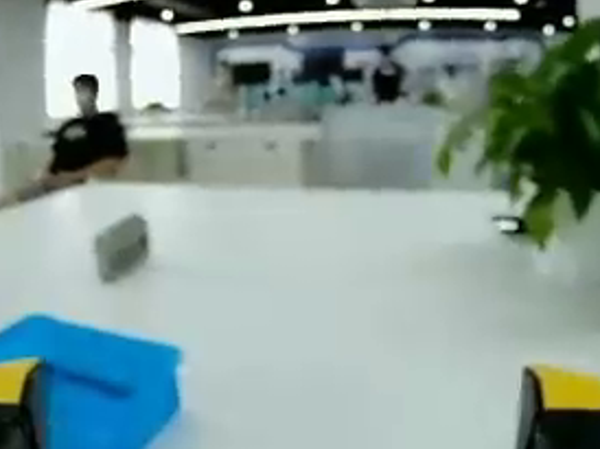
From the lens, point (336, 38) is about 380.3 cm away.
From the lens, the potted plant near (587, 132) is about 42.0 cm away.
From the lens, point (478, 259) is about 57.7 cm away.
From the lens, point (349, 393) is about 34.8 cm away.
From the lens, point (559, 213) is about 47.7 cm away.
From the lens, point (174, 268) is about 56.8 cm away.
